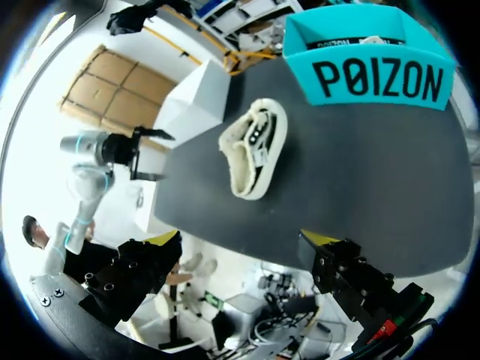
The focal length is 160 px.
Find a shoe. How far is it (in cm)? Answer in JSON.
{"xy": [251, 146], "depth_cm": 31.0}
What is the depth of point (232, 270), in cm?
118.4
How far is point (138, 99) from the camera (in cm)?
117.7
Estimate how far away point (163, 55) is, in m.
1.412
